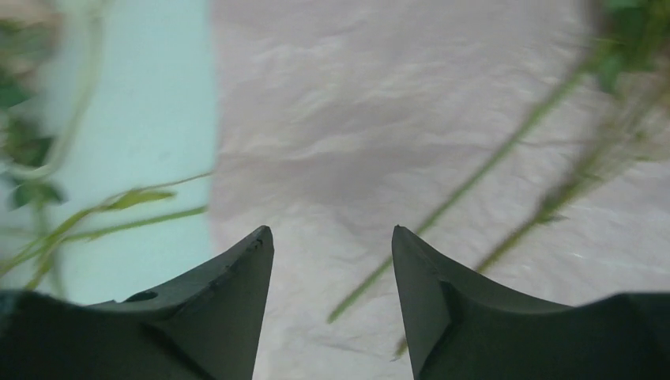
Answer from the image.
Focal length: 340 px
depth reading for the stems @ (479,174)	28.4 cm
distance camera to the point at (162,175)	34.5 cm
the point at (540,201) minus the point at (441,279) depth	18.9 cm
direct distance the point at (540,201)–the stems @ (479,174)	5.2 cm
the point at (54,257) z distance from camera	36.9 cm
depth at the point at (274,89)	31.9 cm
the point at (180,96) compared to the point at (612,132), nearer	the point at (612,132)
